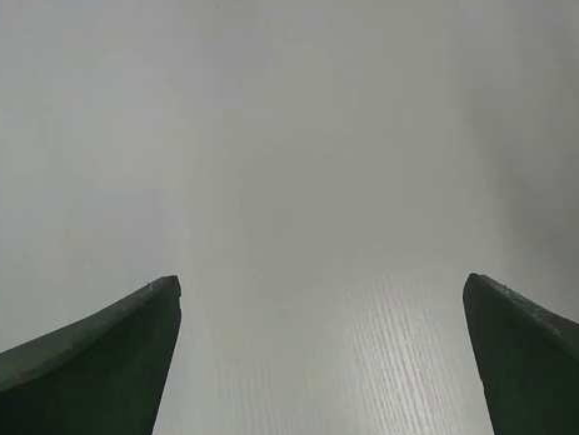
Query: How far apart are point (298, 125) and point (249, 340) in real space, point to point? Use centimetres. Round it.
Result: 17 centimeters.
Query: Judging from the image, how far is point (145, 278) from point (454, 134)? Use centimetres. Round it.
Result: 28 centimeters.
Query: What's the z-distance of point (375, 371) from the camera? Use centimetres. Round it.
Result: 36 centimeters.
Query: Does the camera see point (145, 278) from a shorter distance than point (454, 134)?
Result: Yes.
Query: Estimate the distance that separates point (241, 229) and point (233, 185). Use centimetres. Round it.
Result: 4 centimeters.
